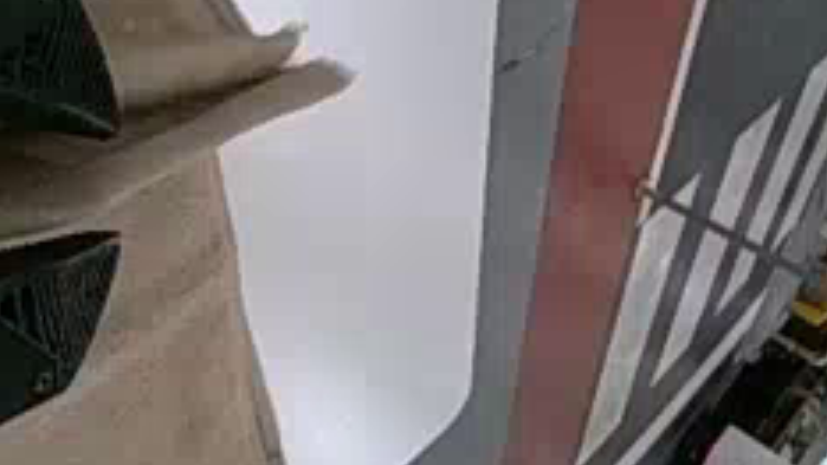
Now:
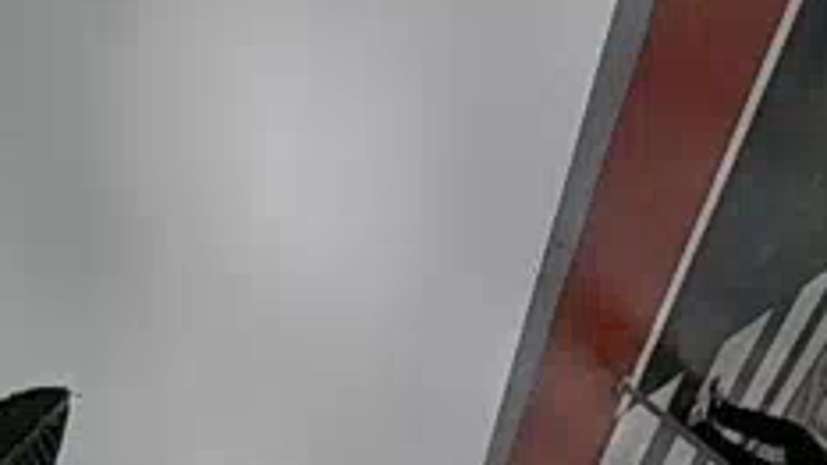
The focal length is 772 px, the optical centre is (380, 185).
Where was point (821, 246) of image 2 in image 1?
[825, 25]
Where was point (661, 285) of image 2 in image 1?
[667, 77]
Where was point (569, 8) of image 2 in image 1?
out of view
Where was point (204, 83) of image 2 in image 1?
out of view
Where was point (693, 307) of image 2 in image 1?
[702, 100]
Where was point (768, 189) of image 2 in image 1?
out of view
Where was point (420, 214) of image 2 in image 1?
out of view
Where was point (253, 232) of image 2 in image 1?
out of view
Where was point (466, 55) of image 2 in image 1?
out of view
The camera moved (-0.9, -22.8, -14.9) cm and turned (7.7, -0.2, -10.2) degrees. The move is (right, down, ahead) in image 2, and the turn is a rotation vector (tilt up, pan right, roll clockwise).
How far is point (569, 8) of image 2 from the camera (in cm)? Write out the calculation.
Match in image 1: out of view, so can't triangulate
Estimated depth ~ 41.6 cm
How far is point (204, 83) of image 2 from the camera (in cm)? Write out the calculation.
Match in image 1: out of view, so can't triangulate
Estimated depth ~ 30.2 cm
